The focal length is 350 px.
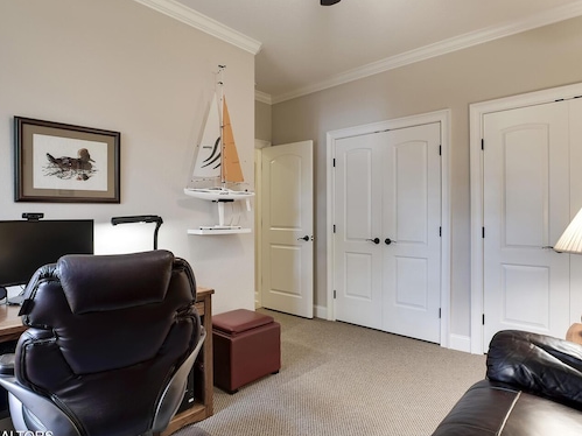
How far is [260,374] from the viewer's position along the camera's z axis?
2.61m

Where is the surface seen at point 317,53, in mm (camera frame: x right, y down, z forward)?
(264, -1578, 3316)

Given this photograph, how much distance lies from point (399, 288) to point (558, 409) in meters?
2.22

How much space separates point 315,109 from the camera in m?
4.11

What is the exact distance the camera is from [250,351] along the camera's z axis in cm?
255

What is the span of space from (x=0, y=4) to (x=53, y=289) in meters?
1.76

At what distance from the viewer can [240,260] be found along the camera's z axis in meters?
3.13

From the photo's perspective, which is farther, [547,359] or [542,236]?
[542,236]

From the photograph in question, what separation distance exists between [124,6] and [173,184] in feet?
3.99

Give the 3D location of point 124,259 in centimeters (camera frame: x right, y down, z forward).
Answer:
(-56, 14, 124)

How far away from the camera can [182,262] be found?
4.66 ft

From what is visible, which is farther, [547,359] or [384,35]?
[384,35]

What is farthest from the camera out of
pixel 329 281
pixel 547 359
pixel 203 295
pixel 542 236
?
pixel 329 281

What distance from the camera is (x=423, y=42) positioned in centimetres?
305

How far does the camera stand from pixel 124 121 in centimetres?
242

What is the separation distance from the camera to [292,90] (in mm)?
4261

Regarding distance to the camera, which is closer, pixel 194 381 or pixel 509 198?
pixel 194 381

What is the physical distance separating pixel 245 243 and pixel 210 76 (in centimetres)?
142

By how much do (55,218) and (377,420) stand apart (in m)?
2.21

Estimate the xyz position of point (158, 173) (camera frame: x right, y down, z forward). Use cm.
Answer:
(-94, -32, 260)

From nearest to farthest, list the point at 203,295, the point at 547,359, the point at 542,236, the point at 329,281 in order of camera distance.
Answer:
1. the point at 547,359
2. the point at 203,295
3. the point at 542,236
4. the point at 329,281

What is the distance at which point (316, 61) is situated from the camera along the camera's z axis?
3491mm

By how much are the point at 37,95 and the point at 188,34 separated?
3.81 feet
